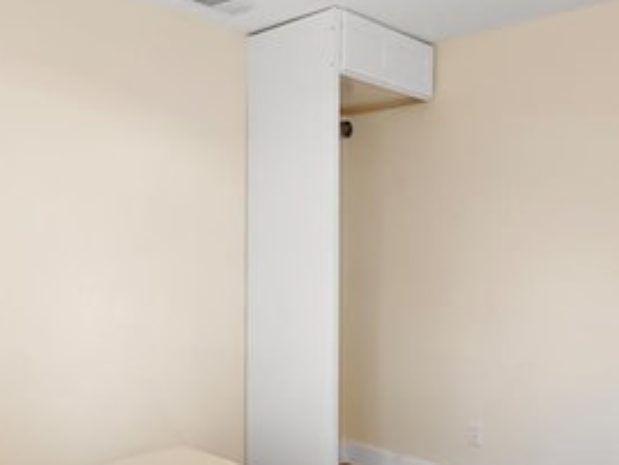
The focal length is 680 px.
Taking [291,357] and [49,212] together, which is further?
[291,357]

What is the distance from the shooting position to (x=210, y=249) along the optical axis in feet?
10.9

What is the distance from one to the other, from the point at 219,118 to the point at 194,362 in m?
1.21

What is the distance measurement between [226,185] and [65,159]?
2.83 feet

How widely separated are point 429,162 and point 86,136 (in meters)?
1.86

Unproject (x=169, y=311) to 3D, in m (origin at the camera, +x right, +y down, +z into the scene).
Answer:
(-0.66, 0.37, 3.15)

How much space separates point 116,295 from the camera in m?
2.96

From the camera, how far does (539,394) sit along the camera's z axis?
3.33m

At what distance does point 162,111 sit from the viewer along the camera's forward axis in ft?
10.3

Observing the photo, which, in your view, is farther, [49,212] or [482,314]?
[482,314]

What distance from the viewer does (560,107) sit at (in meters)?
3.28

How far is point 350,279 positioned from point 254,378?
41.0 inches

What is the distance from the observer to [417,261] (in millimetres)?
3830

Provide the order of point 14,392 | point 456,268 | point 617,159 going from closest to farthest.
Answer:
point 14,392 → point 617,159 → point 456,268

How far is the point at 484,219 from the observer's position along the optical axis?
140 inches

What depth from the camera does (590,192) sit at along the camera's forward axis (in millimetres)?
3183

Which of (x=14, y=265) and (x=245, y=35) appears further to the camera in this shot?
(x=245, y=35)

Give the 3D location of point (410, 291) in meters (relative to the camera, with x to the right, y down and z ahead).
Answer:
(0.58, 0.34, 3.87)

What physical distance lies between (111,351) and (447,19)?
2.24 m

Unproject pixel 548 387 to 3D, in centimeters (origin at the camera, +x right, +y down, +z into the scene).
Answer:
(116, 76, 330)

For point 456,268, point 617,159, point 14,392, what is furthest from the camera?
point 456,268

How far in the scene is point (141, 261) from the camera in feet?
10.0

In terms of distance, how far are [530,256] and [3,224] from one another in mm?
2409
